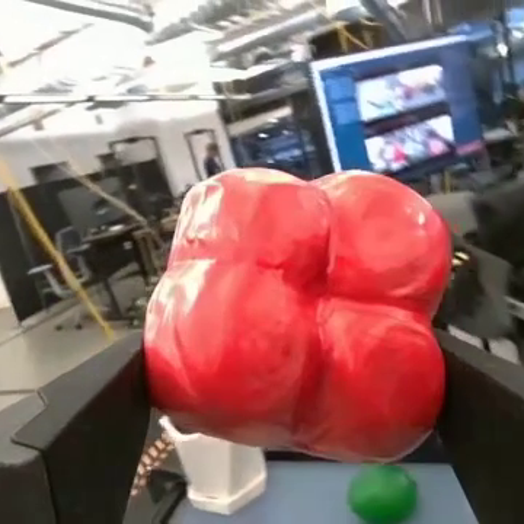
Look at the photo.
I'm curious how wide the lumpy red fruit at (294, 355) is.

About 56 mm.

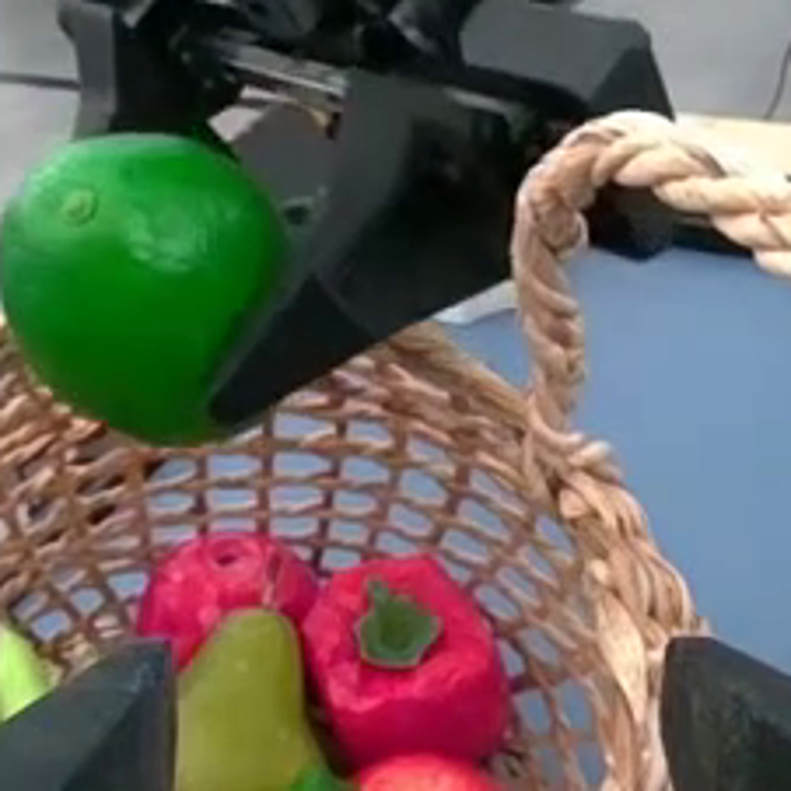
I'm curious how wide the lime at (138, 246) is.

About 54 mm.

